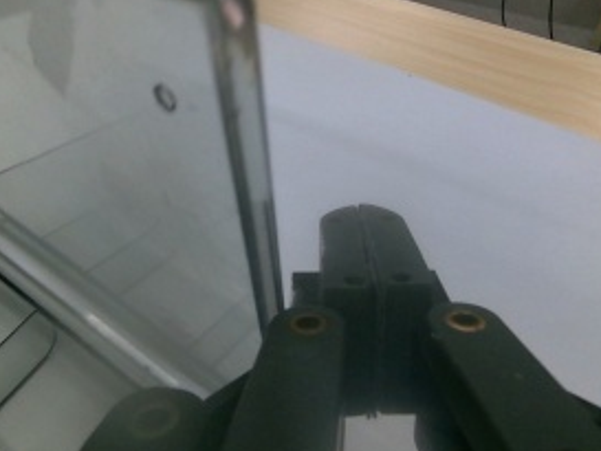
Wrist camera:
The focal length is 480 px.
The estimated depth of point (377, 144) from the camera is twenty-five centimetres.
Measured from the camera, point (571, 306) is nineteen centimetres away.
In terms of distance to the camera, between point (311, 69) and point (577, 179) the larger belongs to point (311, 69).
Point (520, 47) sits thirty-one centimetres from the camera.
Measured from the camera, point (18, 416) is nineteen centimetres away.
